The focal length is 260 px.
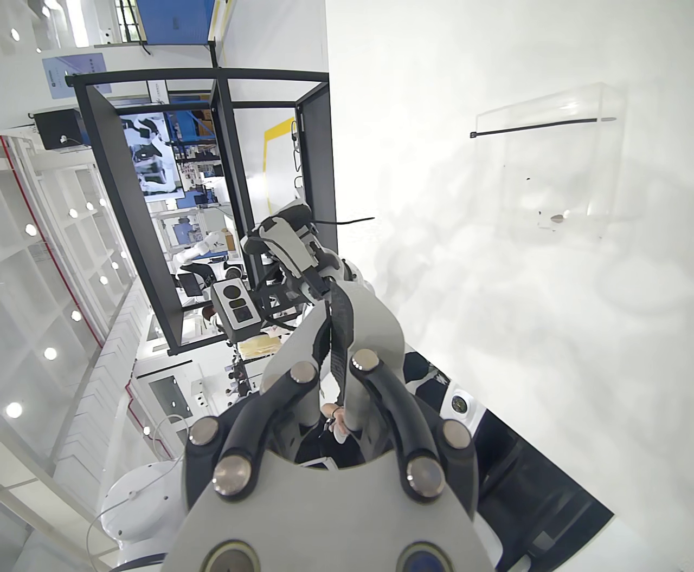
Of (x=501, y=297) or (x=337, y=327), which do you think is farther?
(x=501, y=297)

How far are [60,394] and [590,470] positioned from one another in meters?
4.615

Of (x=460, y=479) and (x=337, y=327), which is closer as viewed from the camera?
(x=460, y=479)

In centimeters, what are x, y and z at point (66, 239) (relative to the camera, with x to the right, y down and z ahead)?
(-372.9, -66.5, 348.4)

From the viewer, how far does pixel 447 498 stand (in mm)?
54

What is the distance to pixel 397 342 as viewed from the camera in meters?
0.093

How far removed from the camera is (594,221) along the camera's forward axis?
0.608ft

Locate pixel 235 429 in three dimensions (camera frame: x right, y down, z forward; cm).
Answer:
(-2.5, 3.7, 6.7)

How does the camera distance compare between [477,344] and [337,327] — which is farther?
[477,344]

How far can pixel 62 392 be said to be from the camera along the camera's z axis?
3.009m

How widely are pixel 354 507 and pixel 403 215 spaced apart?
382 mm

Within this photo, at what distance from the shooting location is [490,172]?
25.2cm

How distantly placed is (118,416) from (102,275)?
7.421 ft

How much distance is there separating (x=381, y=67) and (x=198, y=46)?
4326mm

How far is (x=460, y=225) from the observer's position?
0.304 meters

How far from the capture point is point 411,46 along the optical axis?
11.34 inches

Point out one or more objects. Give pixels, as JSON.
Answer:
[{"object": "zip tie", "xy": [351, 220]}, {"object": "clear plastic box", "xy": [606, 163]}]

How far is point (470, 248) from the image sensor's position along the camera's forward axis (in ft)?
0.979
